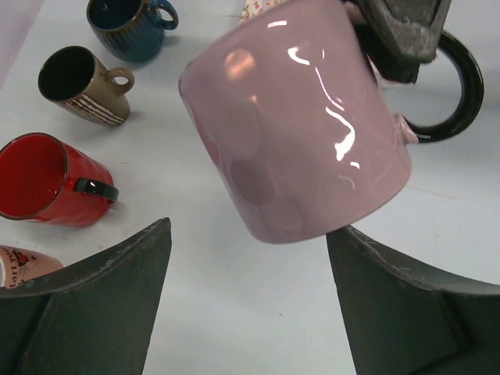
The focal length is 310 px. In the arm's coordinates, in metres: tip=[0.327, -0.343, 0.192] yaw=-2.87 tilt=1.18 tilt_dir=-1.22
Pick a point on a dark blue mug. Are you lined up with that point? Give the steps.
Dark blue mug: at (129, 26)
Going straight down, the gripper lands at: (248, 226)
Gap right in the image ~ -0.165 m
Gap up in the image ~ 0.261 m
Image right, in the arm's axes = (cos(yaw), sin(yaw)) = (cos(-2.87), sin(-2.87)) = (-0.963, -0.268)
Image up, in the arm's axes = (-sin(yaw), cos(yaw)) = (0.268, -0.963)
Move = gap right * image right + gap up * image up = -0.165 * (-0.963, -0.268) + 0.261 * (0.268, -0.963) = (0.229, -0.207) m
Target = tip + move = (0.327, -0.343) + (0.229, -0.207) = (0.556, -0.550) m
Length of the move = sqrt(0.229**2 + (-0.207)**2) = 0.309 m
Lined up (within 0.02 m)? 0.309 >= 0.02, so no
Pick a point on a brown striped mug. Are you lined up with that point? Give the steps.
Brown striped mug: at (75, 81)
Going straight down, the gripper lands at: (248, 226)
Gap right in the image ~ -0.228 m
Gap up in the image ~ 0.195 m
Image right, in the arm's axes = (cos(yaw), sin(yaw)) = (cos(-2.87), sin(-2.87)) = (-0.963, -0.268)
Image up, in the arm's axes = (-sin(yaw), cos(yaw)) = (0.268, -0.963)
Move = gap right * image right + gap up * image up = -0.228 * (-0.963, -0.268) + 0.195 * (0.268, -0.963) = (0.272, -0.127) m
Target = tip + move = (0.327, -0.343) + (0.272, -0.127) = (0.599, -0.470) m
Length of the move = sqrt(0.272**2 + (-0.127)**2) = 0.300 m
Lined up (within 0.02 m)? 0.300 >= 0.02, so no
